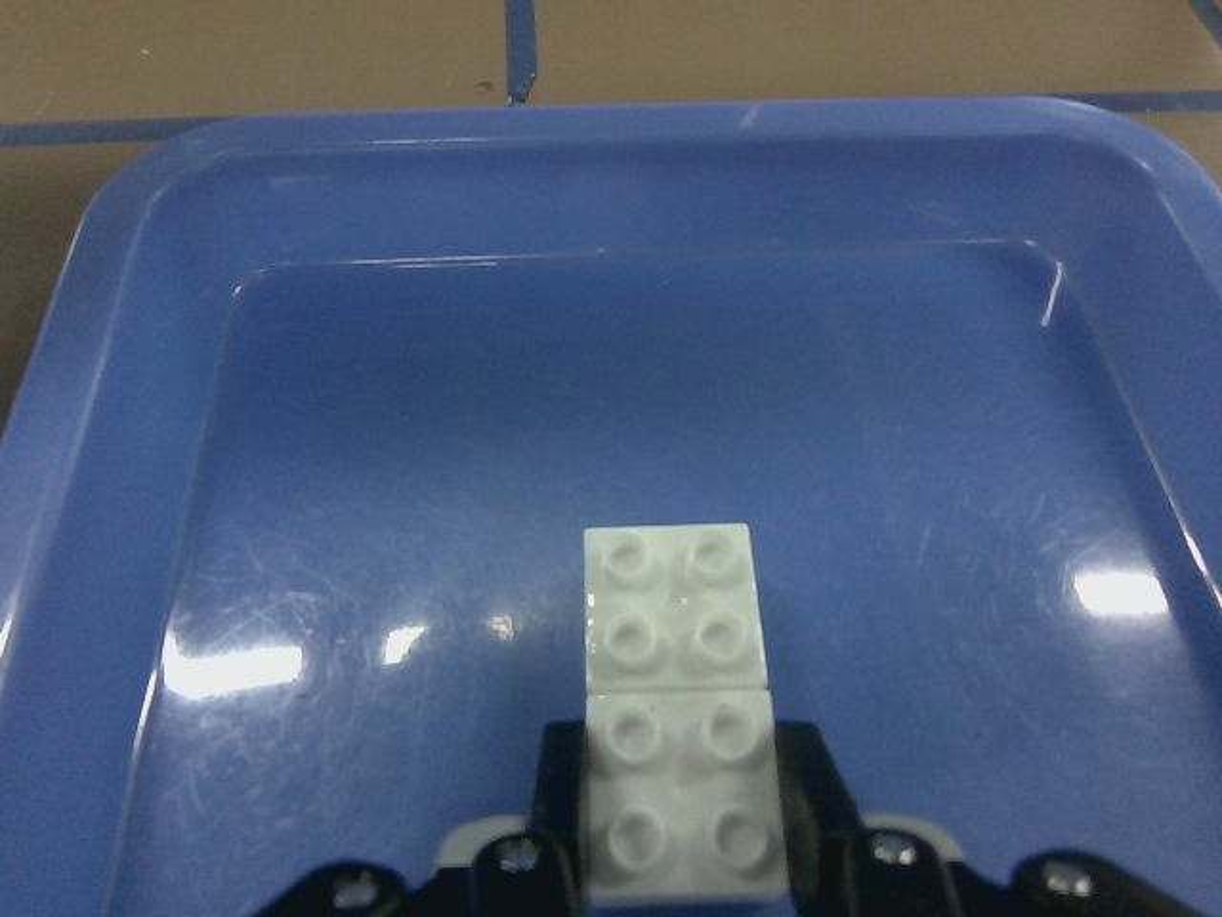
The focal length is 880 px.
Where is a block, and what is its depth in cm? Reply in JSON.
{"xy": [673, 606], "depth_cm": 16.1}
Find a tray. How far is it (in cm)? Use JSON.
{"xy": [358, 358], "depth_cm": 21.7}
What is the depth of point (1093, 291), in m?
0.227
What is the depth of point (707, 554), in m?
0.166
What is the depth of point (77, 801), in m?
0.152
